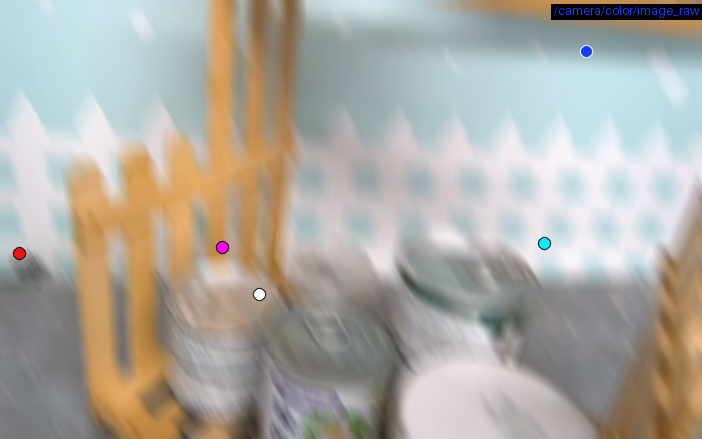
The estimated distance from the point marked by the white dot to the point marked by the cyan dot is 408 millimeters.
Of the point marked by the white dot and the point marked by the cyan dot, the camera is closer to the point marked by the white dot.
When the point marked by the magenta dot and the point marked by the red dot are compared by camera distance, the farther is the point marked by the red dot.
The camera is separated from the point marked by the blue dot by 556 millimeters.
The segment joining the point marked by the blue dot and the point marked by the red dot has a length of 603 millimeters.
